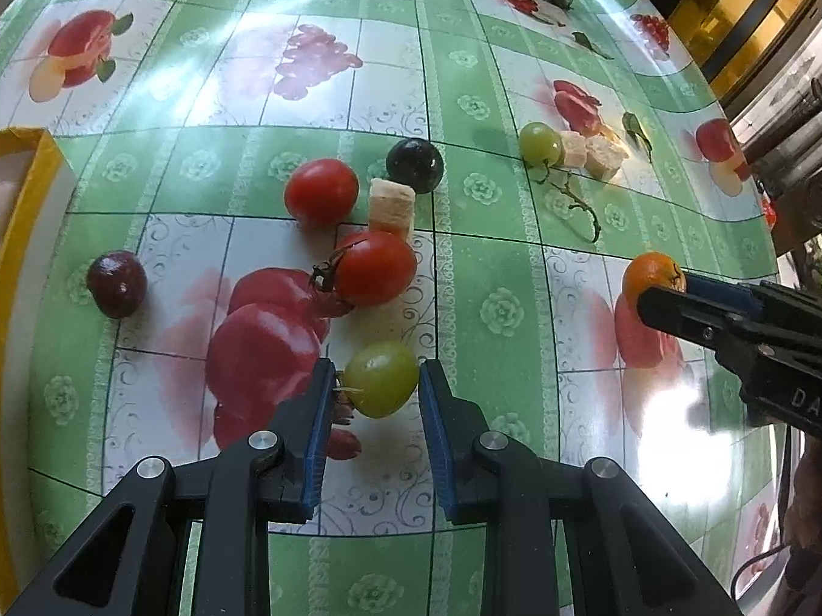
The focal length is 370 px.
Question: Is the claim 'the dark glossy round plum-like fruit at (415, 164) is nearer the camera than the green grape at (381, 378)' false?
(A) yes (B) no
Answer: (A) yes

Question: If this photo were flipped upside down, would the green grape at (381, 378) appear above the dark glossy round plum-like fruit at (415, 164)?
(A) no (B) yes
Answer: (B) yes

